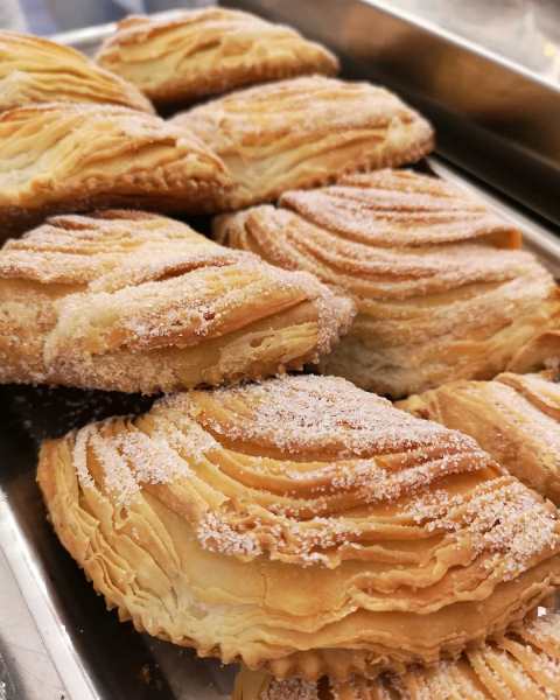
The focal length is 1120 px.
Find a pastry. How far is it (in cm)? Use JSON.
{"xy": [305, 134], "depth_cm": 49.2}
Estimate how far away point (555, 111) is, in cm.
50.1
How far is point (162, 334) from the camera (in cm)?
37.5
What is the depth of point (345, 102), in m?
0.506
